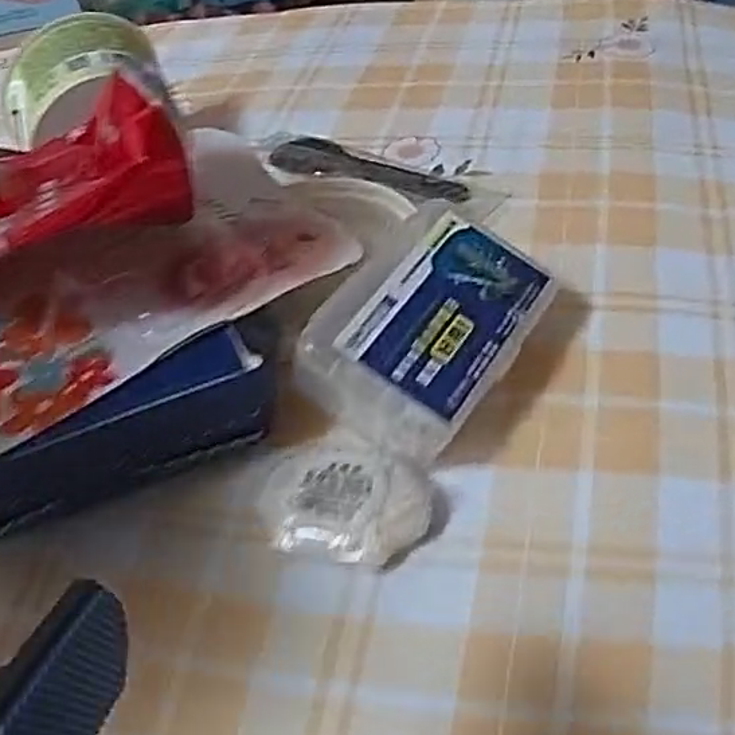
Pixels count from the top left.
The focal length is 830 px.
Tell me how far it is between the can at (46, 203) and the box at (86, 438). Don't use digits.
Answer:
three inches
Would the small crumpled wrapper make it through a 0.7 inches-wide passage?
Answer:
no
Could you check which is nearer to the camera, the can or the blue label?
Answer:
the can
